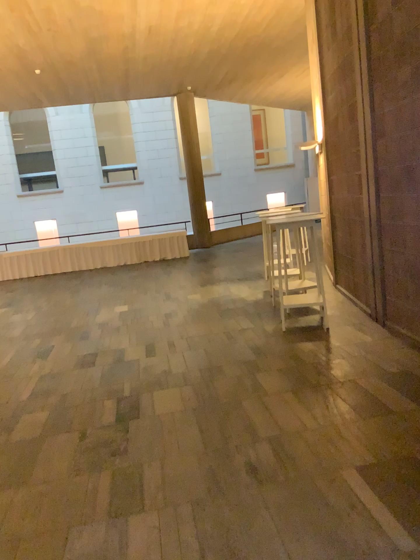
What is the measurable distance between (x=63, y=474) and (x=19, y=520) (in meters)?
0.40

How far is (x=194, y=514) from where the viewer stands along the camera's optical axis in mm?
2236

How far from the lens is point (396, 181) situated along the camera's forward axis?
13.6ft

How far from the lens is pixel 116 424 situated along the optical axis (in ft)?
10.8

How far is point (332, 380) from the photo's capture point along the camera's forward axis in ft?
11.8

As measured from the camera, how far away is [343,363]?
12.8 ft

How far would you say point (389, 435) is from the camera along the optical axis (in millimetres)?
2715

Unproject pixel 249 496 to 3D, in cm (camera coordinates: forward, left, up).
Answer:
(232, -20, -111)

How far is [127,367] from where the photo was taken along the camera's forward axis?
4441 mm

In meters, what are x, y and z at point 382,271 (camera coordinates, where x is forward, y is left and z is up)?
(4.68, -1.75, 0.03)

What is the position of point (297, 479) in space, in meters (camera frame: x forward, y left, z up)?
(2.41, -0.46, -1.06)

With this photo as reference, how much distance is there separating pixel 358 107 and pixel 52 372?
4.05 metres

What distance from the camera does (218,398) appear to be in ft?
11.5

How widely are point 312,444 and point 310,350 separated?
5.41 ft

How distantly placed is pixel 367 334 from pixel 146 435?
2512 millimetres

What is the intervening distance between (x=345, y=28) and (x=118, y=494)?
4637mm

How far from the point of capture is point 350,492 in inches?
88.8

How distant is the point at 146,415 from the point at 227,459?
34.9 inches
